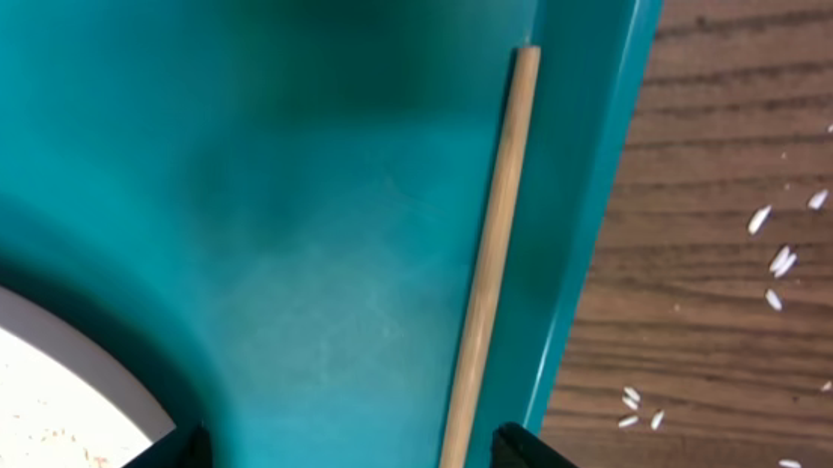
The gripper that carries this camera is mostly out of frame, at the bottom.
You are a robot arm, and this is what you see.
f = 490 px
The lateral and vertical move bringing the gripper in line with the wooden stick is 3.3 cm right and 2.7 cm up.
